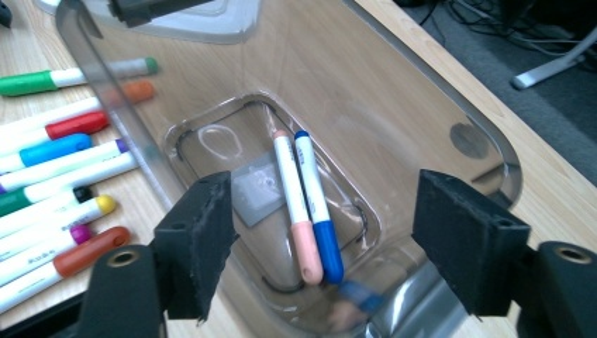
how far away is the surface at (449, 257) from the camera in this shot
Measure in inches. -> The camera is 3.2in from the surface at (449, 257).
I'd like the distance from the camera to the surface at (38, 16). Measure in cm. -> Its depth is about 32.4cm.
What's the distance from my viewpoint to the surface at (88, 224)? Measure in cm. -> I'd say 23.3cm.
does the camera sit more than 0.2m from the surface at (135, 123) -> no
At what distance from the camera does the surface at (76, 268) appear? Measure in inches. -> Roughly 8.2in.
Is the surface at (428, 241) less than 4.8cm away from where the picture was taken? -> no
